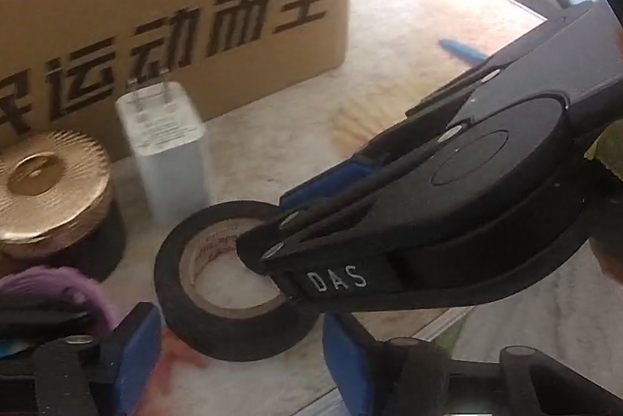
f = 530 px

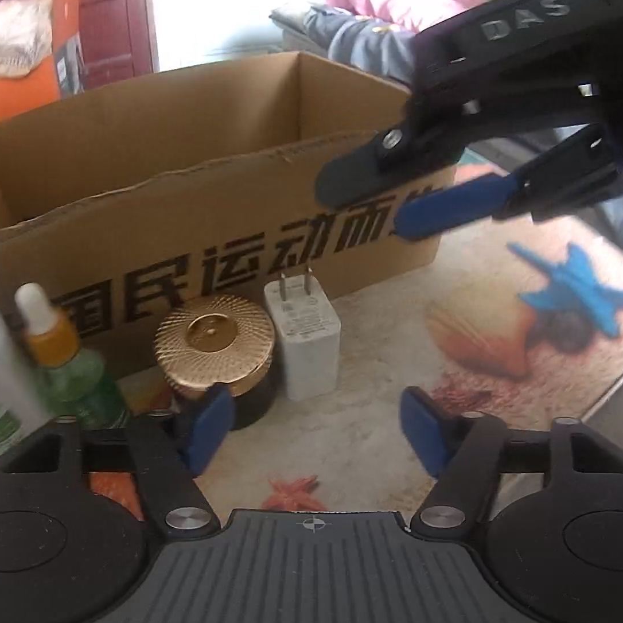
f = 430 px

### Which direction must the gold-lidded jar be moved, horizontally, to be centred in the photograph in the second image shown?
right

